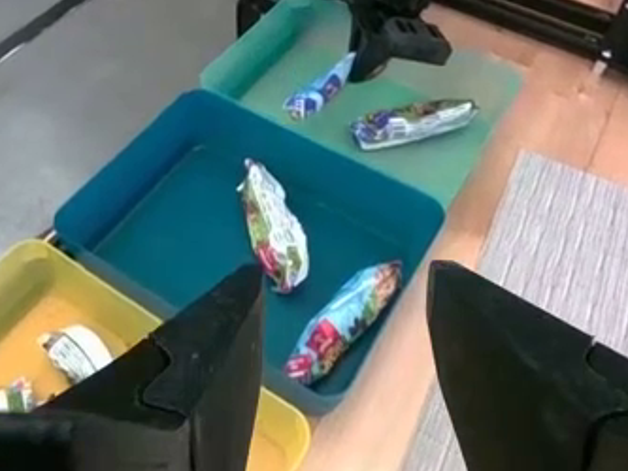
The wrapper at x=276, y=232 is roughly 3.9cm across.
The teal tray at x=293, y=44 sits 68.6cm from the camera.
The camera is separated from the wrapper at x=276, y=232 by 50.4cm.
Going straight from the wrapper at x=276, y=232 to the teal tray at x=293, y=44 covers 26.9cm.
